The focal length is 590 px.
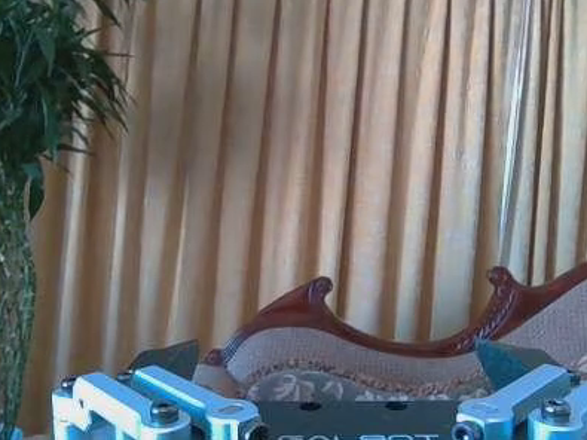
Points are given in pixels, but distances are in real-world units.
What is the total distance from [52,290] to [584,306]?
6.571 feet

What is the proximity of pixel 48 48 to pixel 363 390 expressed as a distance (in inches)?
49.13

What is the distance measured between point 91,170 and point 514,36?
1819mm

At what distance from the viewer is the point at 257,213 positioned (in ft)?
7.936

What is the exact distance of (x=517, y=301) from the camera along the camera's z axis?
184.0cm

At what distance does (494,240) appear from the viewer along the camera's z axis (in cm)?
233.5

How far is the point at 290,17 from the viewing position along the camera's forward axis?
7.870 feet

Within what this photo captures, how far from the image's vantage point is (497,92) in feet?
7.677

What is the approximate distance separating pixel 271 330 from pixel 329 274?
59.5cm

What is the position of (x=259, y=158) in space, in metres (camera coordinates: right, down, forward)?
(-0.139, -0.254, 2.413)

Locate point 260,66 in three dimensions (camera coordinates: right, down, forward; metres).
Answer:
(-0.133, -0.633, 2.407)

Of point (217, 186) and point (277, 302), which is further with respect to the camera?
point (217, 186)

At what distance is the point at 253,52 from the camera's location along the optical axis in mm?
2408

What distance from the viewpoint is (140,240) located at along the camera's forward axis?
7.985 ft

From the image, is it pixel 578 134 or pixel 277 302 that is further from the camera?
pixel 578 134

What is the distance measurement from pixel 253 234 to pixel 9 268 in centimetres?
96.0

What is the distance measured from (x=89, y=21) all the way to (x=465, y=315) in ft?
6.370

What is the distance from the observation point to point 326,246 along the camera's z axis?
93.96 inches

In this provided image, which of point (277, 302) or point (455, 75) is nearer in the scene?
point (277, 302)

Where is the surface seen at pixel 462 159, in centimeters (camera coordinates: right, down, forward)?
(68.2, -24.2, 233.4)

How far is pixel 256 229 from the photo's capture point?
2422 mm
